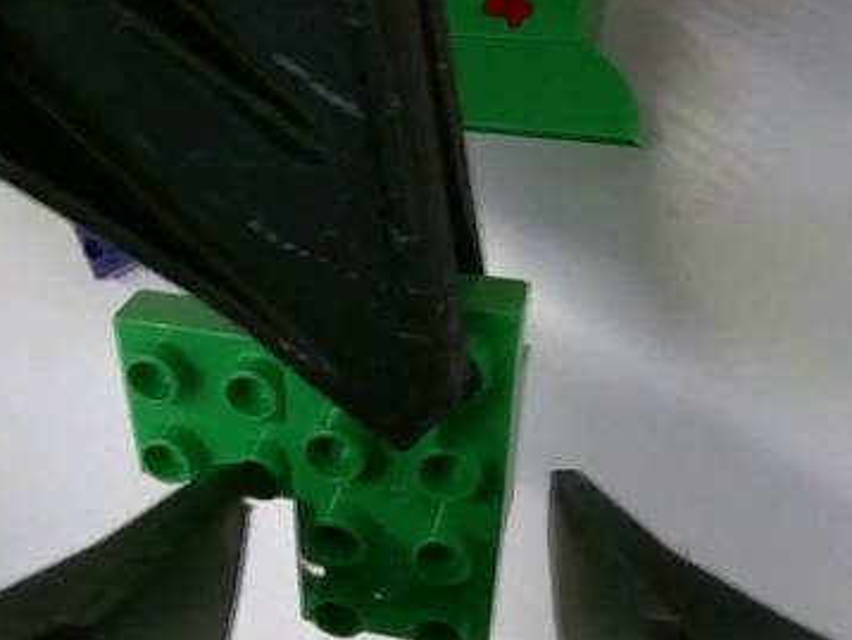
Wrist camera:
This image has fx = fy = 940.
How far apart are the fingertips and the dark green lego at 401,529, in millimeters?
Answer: Roughly 14 mm
